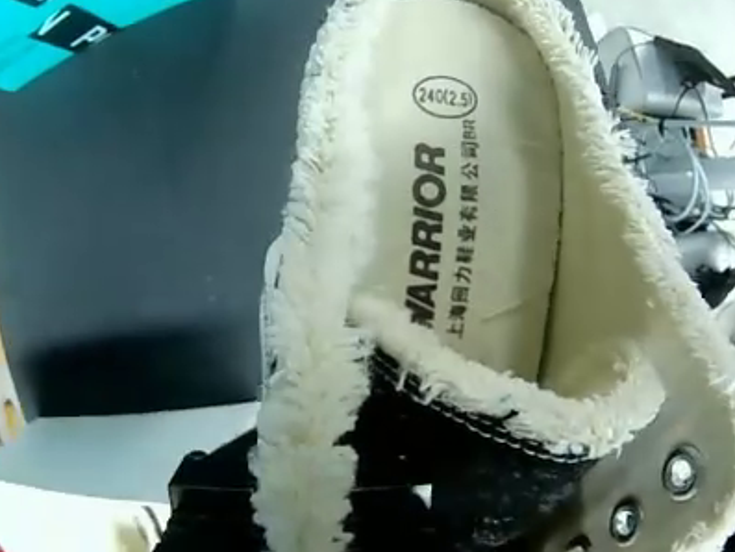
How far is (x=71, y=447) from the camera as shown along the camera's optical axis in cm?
24.4

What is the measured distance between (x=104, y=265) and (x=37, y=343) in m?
0.13

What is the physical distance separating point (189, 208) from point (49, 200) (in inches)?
6.23

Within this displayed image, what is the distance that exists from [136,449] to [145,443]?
0.034 ft

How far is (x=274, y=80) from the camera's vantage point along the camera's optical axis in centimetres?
28.7

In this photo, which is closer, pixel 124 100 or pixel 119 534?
pixel 124 100

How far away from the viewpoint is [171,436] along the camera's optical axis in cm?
27.1

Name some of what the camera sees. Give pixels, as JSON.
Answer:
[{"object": "insole", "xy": [480, 176]}]

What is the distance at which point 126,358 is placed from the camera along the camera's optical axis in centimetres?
30.7

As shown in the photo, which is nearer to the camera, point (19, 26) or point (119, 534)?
point (19, 26)

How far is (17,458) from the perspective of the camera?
21.2 centimetres

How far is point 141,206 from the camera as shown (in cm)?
29.1

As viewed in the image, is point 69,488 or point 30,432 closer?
point 69,488

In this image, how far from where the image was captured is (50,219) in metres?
0.28

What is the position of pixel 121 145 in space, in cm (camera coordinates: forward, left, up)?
(28.1, 21.2, 11.8)

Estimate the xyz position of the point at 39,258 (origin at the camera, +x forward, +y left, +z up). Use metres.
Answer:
(0.285, 0.318, 0.019)

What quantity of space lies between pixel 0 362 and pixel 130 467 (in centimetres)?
145.1

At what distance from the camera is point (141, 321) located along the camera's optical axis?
11.97 inches
